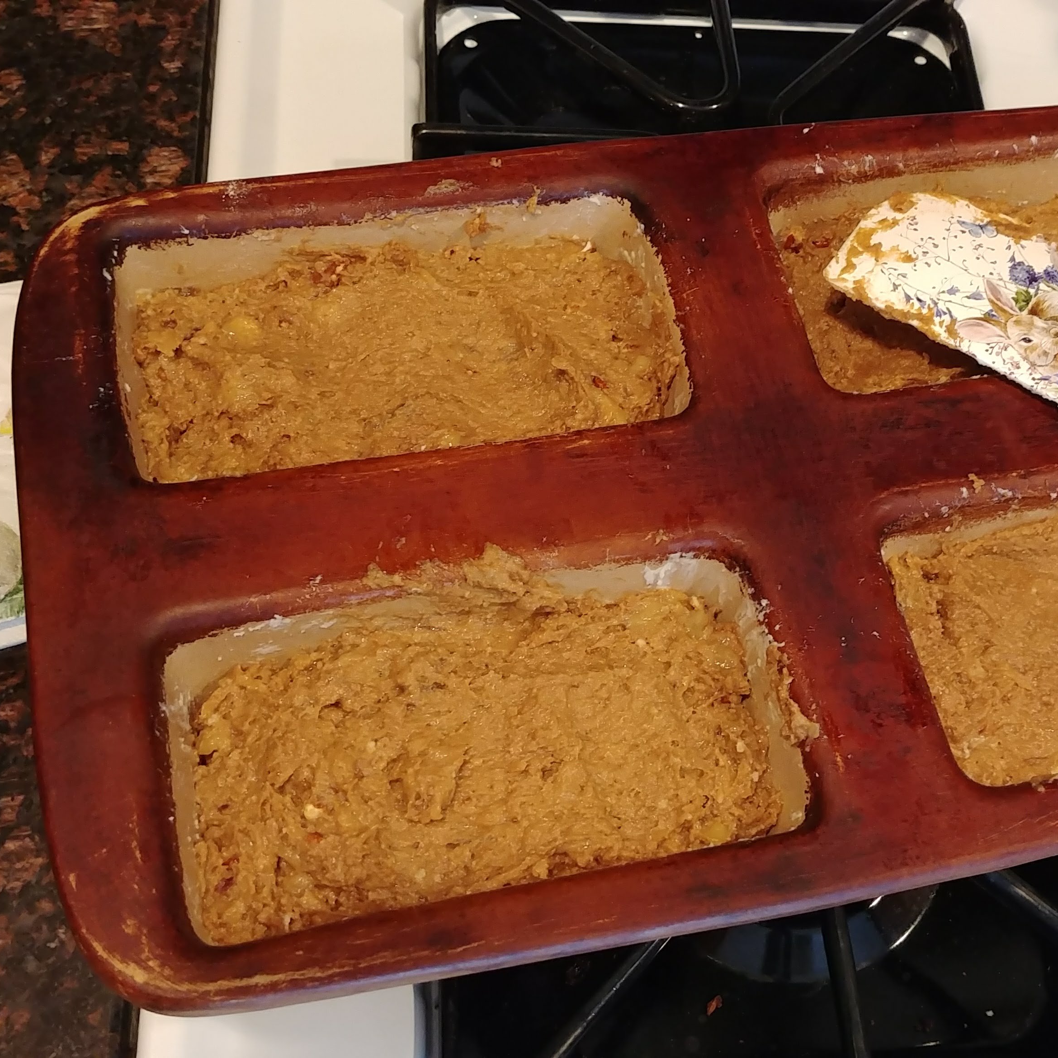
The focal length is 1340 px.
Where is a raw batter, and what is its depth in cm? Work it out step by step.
Location: (474, 752)
Edge pixels: (198, 808), (785, 701)
Apparent span = √((785 - 198)² + (808 - 701)²) = 597 px
Real span ≈ 14.8 cm
Depth = focal length · real span / apparent span = 1340 · 14.8 / 597 = 33.2 cm
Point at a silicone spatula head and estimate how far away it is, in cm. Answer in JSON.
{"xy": [1024, 304], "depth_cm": 38.9}
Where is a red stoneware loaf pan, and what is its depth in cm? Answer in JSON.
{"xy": [691, 496], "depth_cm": 35.3}
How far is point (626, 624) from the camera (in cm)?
35.2
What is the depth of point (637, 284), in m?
0.401
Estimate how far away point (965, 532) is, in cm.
37.6
